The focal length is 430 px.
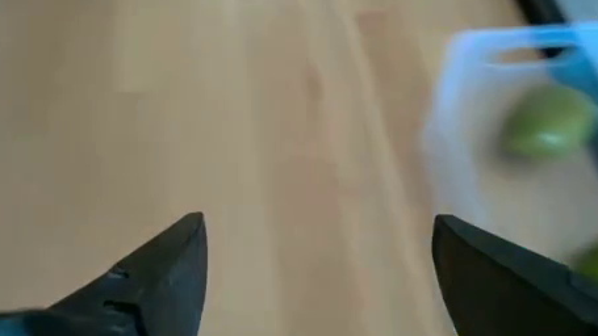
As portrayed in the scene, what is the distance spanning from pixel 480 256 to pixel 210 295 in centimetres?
19.9

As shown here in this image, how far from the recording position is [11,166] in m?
0.274

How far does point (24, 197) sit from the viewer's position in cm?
26.6

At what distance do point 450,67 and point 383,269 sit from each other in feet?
0.547

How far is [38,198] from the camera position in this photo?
26.7cm

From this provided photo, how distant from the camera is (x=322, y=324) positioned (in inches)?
10.00

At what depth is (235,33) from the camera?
1.084 feet

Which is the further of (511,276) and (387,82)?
(387,82)

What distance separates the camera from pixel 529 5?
356 millimetres

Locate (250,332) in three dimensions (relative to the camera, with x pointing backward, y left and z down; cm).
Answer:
(-24.8, 2.9, 9.7)

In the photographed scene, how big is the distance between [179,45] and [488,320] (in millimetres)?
298

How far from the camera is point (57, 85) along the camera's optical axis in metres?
0.300

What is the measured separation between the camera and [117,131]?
0.289 metres

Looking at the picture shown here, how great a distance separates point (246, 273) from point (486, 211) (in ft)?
0.534

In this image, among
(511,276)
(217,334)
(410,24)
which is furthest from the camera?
(410,24)

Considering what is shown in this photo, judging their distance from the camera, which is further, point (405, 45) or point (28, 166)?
point (405, 45)

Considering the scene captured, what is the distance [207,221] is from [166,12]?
17.6 centimetres

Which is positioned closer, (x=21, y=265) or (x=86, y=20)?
(x=21, y=265)

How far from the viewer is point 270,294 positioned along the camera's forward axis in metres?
0.257

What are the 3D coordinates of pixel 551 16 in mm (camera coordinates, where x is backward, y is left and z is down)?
(-342, -200, -120)

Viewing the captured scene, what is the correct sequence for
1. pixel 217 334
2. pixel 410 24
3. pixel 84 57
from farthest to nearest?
pixel 410 24, pixel 84 57, pixel 217 334

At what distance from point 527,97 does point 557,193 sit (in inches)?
2.72

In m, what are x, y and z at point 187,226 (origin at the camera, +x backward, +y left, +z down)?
(-0.093, 0.025, 0.013)
